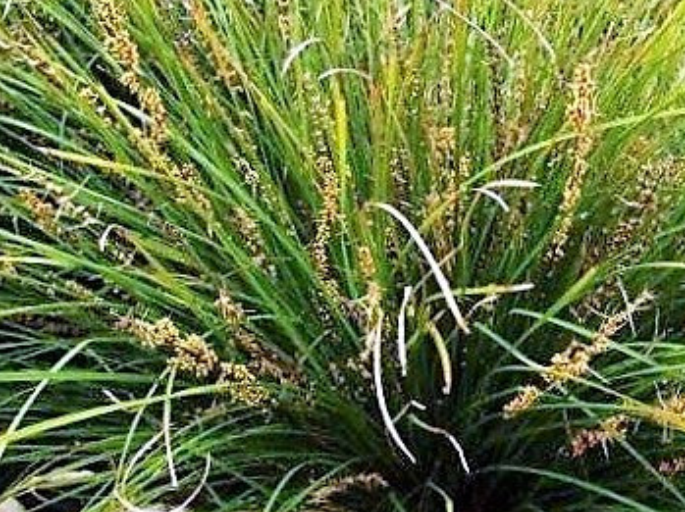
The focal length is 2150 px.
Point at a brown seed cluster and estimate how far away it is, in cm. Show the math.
Location: (578, 153)
Opposite edges: (558, 259), (589, 63)
Apparent size = sqrt((589 - 558)**2 + (259 - 63)**2) = 198 px
Real size ~ 14.6 cm
Depth = focal length * real size / apparent size = 2150 * 14.6 / 198 = 158.5 cm
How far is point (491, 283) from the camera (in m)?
1.728
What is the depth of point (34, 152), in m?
1.965
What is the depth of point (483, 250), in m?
1.760
